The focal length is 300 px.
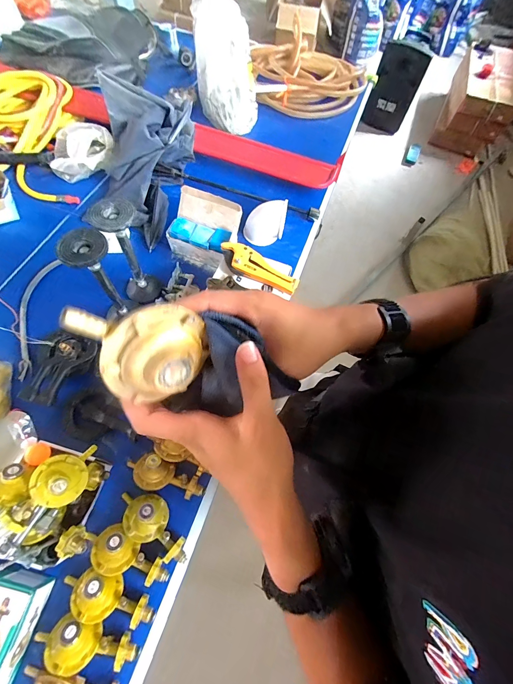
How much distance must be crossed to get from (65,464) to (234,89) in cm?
139.0

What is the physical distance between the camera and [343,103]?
4.686 ft

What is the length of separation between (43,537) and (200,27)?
1624 mm

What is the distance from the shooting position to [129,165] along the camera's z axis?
3.107 ft

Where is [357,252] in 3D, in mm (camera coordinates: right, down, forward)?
(674, -600, 1996)

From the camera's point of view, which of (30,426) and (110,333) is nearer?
(110,333)

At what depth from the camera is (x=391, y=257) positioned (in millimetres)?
2037

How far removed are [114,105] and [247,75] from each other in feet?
1.988

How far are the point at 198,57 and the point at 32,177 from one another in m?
0.796

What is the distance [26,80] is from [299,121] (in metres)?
1.122

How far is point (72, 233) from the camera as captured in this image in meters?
0.591

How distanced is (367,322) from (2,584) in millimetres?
719

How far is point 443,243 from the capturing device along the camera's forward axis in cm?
186.6

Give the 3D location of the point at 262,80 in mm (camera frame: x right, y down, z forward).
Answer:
(24, -1151, 1314)

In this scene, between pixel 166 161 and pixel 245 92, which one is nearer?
pixel 166 161

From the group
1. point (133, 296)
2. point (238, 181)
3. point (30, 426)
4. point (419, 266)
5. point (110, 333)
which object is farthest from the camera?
point (419, 266)

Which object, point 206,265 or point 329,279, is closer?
point 206,265

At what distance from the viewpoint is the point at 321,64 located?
1.499 m

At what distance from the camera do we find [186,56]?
1.493 metres

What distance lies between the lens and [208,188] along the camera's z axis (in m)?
1.043

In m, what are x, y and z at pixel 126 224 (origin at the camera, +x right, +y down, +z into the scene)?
(-0.272, -0.247, 0.623)

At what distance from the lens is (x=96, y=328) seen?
199mm

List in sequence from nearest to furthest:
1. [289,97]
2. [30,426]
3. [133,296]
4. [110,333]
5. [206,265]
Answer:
[110,333]
[30,426]
[133,296]
[206,265]
[289,97]
